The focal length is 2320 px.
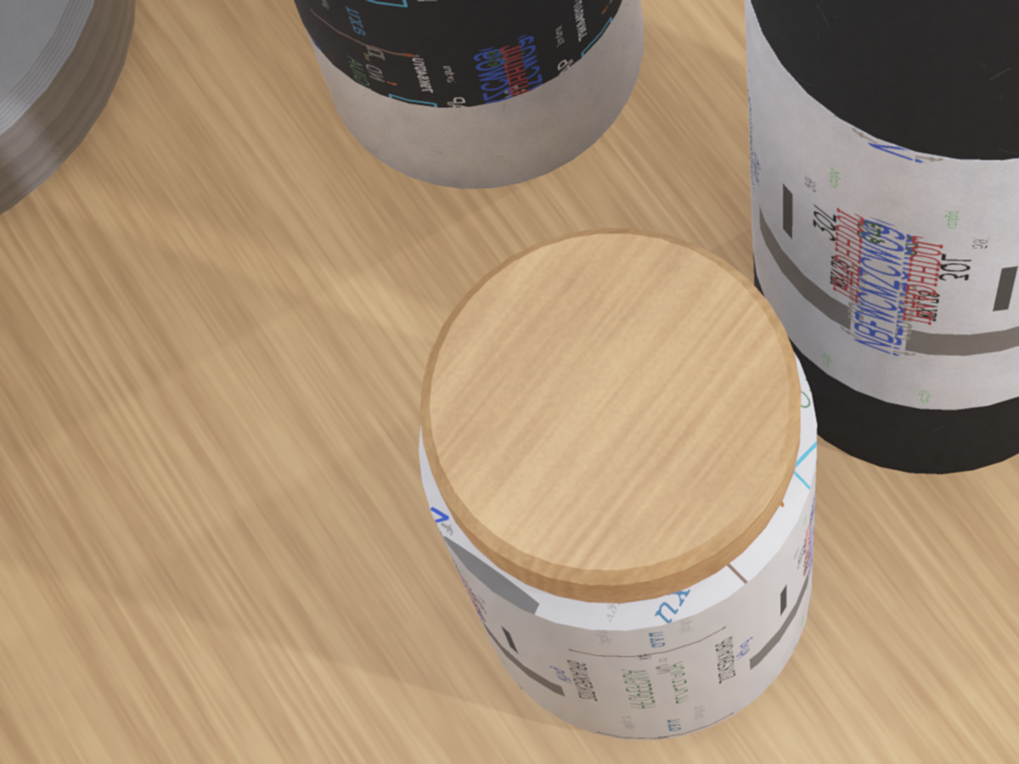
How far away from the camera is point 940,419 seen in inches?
18.37

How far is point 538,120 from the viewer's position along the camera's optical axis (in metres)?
0.510

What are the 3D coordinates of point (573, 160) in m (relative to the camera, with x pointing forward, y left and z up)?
(0.534, -0.015, 0.051)

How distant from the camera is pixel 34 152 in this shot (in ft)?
1.745

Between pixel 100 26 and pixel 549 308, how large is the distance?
0.182 meters

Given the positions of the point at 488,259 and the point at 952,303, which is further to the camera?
the point at 488,259

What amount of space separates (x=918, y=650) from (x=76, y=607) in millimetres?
182

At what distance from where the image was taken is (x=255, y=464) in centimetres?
51.6

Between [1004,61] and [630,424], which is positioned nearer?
[1004,61]

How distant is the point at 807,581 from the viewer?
45.6cm

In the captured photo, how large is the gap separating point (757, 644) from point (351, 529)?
10.7 centimetres

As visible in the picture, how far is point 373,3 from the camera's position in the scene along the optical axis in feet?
1.511

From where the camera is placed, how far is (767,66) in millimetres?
378

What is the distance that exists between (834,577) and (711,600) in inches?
3.99

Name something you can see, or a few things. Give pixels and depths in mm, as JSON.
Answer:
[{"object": "jar", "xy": [625, 479], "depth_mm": 386}]

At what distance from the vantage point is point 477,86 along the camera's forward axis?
0.489m

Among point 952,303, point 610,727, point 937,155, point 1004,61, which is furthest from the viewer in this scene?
point 610,727

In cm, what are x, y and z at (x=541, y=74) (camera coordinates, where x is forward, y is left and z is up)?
(49.3, -0.7, 6.5)
